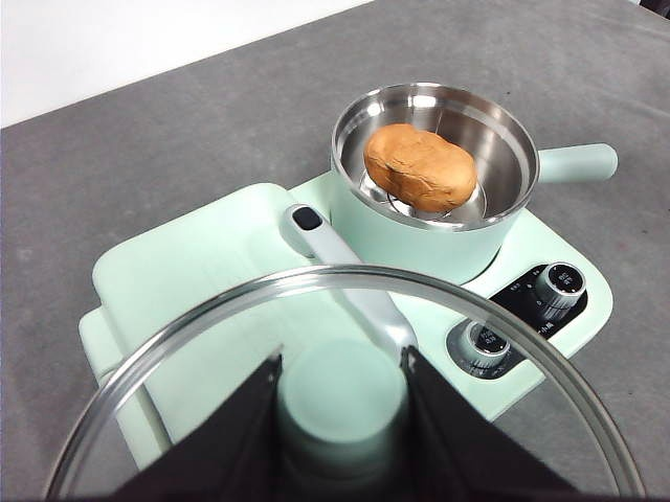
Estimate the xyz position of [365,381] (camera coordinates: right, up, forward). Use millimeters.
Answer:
(5, -29, 104)

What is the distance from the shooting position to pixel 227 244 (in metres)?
0.369

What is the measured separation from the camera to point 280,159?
0.546 metres

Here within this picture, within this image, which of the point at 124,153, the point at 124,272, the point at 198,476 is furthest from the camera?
the point at 124,153

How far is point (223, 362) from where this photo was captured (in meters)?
0.311

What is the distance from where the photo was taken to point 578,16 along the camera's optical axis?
2.499ft

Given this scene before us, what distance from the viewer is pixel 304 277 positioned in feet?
0.605

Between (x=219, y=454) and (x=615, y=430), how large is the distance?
11.8 cm

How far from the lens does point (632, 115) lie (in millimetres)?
621

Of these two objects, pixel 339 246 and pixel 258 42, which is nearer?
pixel 339 246

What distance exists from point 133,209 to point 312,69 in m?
0.311

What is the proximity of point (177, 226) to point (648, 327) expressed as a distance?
16.77 inches

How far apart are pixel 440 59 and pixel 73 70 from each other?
0.474m

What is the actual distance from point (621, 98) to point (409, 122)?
39.9 centimetres

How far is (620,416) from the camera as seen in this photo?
390 mm

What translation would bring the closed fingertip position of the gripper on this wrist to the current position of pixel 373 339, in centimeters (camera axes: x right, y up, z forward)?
(1.8, -2.6, 17.8)

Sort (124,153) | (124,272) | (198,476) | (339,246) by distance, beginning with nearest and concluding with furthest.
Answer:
1. (198,476)
2. (339,246)
3. (124,272)
4. (124,153)

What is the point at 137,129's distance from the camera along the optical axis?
0.566 meters

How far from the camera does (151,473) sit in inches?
2.84

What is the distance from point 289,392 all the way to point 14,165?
0.564 meters

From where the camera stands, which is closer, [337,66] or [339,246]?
[339,246]

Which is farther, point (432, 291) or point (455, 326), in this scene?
point (455, 326)

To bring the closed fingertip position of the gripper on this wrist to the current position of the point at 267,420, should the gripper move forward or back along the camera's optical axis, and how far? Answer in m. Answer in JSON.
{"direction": "back", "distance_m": 0.034}

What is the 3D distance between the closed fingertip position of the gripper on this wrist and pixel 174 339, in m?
0.072

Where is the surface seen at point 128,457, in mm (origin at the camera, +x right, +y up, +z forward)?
(-144, -139, 321)

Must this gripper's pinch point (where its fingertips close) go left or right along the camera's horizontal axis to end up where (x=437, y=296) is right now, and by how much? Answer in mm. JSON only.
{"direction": "right", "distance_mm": 35}

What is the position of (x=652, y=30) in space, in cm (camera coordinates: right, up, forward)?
(48.8, 34.8, 74.8)
